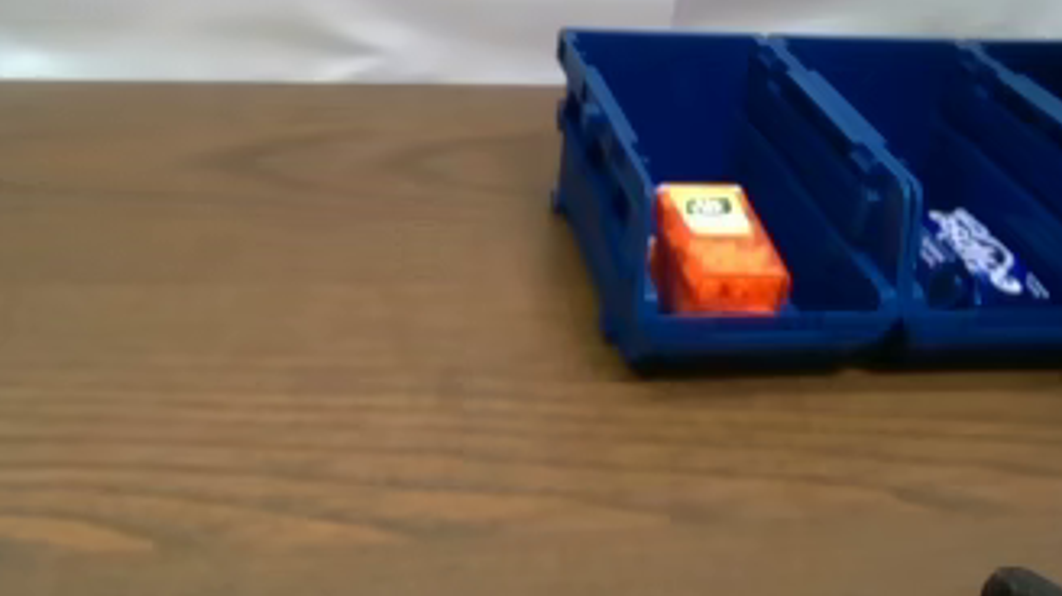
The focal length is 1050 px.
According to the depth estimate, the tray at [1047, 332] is 39.8 centimetres from the camera.
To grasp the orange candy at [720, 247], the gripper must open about 4.6 centimetres.
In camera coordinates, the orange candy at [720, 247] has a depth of 39.8 centimetres.
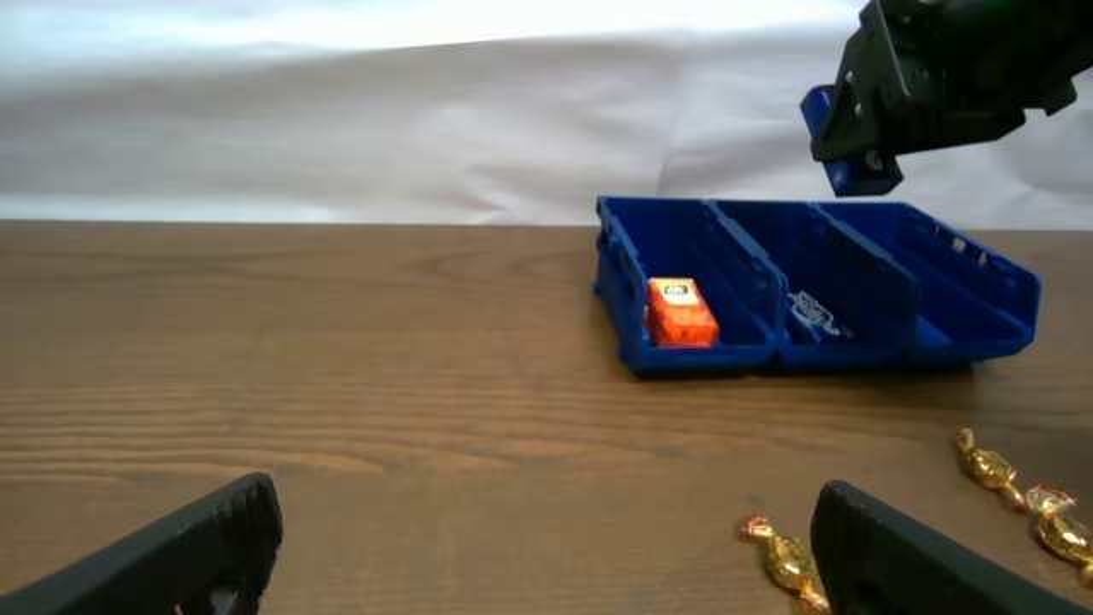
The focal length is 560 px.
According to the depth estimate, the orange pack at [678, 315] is 39.5 centimetres from the camera.
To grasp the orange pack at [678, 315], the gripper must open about 4.6 centimetres.
